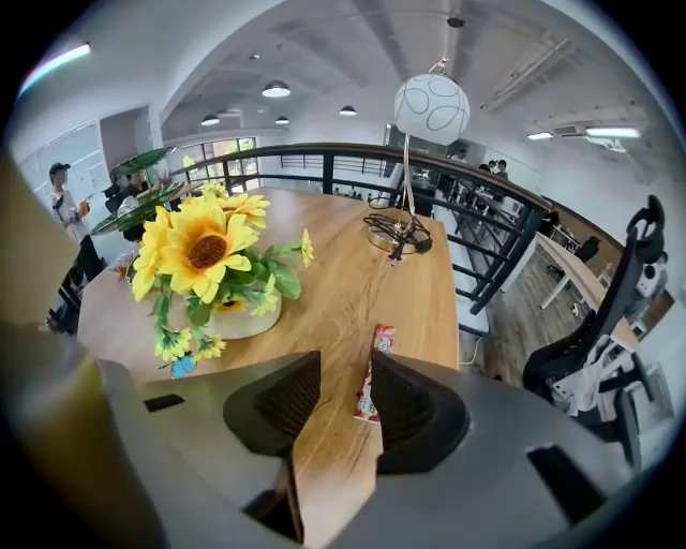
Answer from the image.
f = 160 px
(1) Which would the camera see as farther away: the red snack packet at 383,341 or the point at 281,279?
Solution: the red snack packet at 383,341
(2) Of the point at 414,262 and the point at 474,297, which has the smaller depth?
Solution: the point at 414,262
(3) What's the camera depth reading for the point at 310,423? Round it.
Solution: 13 centimeters
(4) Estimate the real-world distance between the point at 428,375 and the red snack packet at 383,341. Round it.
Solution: 13 centimeters
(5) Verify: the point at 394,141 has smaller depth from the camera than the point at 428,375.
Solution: no
